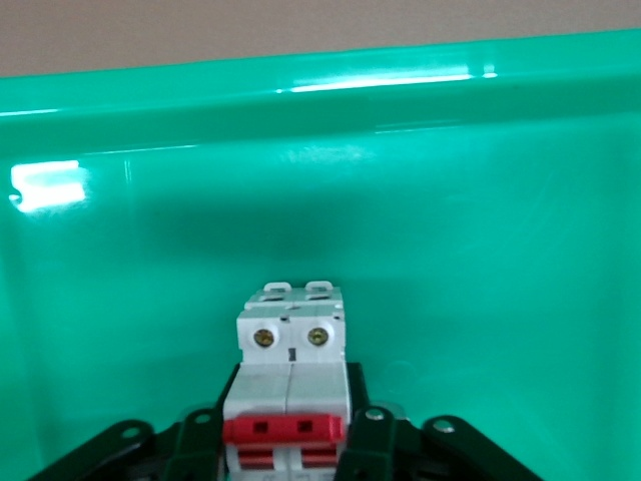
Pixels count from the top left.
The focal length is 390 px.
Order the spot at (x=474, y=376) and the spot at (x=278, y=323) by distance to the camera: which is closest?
The spot at (x=278, y=323)
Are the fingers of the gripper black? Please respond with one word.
Yes
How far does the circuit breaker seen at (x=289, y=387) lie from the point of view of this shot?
11.5 centimeters
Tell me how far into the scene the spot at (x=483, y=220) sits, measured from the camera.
16.2 centimeters
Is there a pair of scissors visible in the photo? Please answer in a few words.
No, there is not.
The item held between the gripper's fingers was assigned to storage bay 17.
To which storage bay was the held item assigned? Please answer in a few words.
Storage bay 17
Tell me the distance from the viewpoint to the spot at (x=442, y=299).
16.8 centimeters
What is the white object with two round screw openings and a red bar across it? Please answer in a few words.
A circuit breaker
